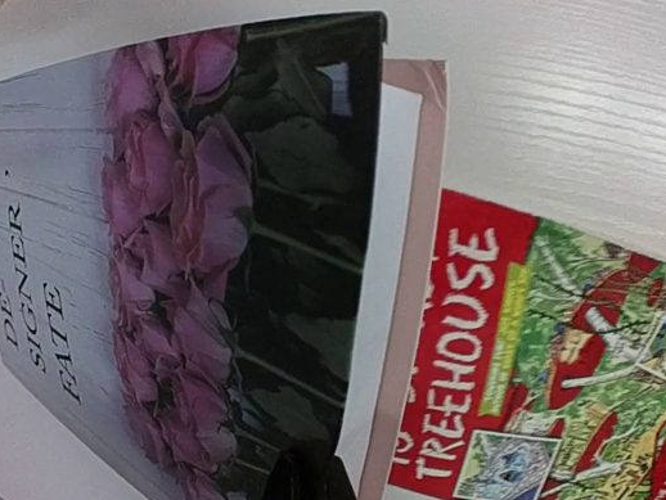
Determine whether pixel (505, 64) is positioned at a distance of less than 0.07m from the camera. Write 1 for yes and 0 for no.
0
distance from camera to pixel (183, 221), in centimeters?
9.2cm.
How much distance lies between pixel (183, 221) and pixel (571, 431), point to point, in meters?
0.162m.
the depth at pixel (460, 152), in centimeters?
15.7cm.
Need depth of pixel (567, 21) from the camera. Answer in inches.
5.3in.
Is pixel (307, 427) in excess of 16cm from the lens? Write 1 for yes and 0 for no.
0
